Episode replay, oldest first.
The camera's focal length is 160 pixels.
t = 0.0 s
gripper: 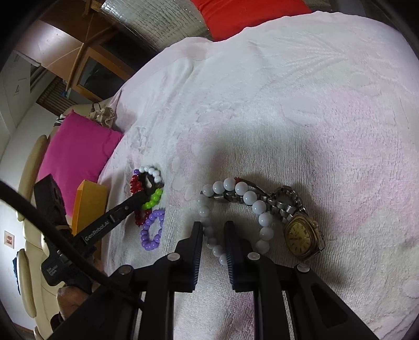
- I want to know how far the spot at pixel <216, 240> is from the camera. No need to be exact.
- 121 millimeters
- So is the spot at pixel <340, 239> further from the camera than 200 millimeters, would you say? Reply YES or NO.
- NO
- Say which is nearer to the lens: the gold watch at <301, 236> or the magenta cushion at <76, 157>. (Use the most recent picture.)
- The gold watch
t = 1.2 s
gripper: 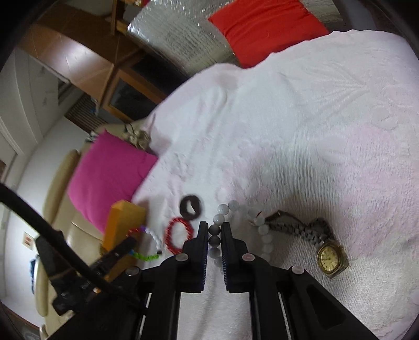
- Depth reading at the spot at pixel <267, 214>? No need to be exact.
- 150 millimeters
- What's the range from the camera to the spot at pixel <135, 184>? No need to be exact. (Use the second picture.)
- 524 millimeters
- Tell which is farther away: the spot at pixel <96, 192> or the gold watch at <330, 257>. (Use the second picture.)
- The spot at pixel <96, 192>
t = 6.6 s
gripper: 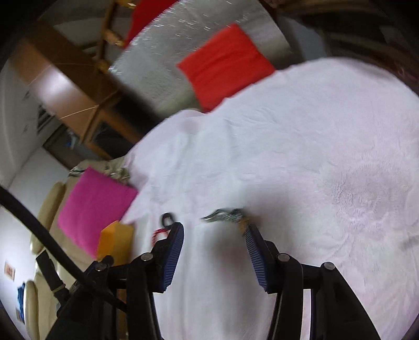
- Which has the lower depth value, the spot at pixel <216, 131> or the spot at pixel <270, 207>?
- The spot at pixel <270, 207>
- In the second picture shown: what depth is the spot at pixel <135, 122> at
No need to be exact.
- 874 millimeters
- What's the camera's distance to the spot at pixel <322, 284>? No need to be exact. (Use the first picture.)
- 49 millimeters
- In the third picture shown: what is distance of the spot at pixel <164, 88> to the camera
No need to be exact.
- 864 millimeters
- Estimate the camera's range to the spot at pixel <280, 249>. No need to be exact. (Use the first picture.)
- 92 millimeters
